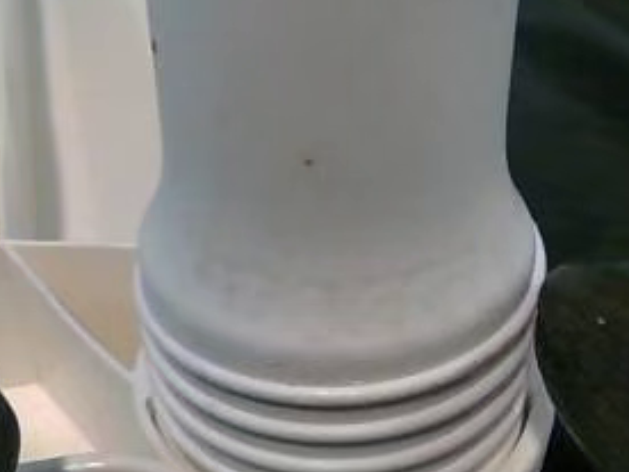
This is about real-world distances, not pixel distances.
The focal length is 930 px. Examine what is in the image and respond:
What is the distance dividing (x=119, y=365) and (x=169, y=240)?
0.111 feet

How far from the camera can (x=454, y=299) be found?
0.091 metres

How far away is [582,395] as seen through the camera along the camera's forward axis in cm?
9.3

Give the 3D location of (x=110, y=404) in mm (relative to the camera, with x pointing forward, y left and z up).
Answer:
(121, 27, -23)

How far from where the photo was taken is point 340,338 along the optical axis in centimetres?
8.7

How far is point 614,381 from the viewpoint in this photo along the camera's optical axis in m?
0.089

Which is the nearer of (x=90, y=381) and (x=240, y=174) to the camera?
(x=240, y=174)

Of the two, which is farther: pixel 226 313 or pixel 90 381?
pixel 90 381

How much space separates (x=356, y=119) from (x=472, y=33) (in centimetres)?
1.3

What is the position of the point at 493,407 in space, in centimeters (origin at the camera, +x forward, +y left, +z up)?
(9.8, -1.8, -1.8)

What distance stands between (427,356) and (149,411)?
36 millimetres

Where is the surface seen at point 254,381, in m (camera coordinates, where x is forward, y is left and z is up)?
(0.089, 0.006, -0.014)

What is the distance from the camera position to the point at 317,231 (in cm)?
8.5

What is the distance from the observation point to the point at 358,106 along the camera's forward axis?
0.259 feet

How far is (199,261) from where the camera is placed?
89 millimetres

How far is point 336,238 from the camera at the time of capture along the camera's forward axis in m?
0.085

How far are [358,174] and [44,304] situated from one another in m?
0.063

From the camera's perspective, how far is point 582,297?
0.095 meters
